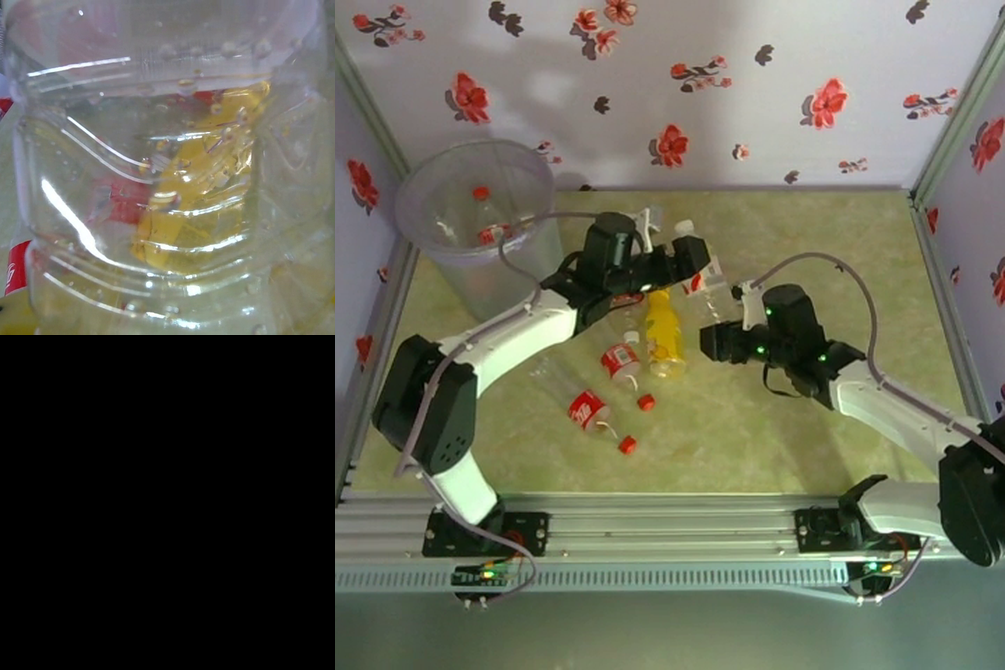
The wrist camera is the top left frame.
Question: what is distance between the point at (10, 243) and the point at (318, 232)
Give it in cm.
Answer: 39.7cm

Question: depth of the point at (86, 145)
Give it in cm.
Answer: 44.4cm

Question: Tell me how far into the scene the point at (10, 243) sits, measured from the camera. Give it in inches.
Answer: 15.8in

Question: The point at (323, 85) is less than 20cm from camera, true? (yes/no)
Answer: No

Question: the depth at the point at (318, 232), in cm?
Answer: 20.3cm

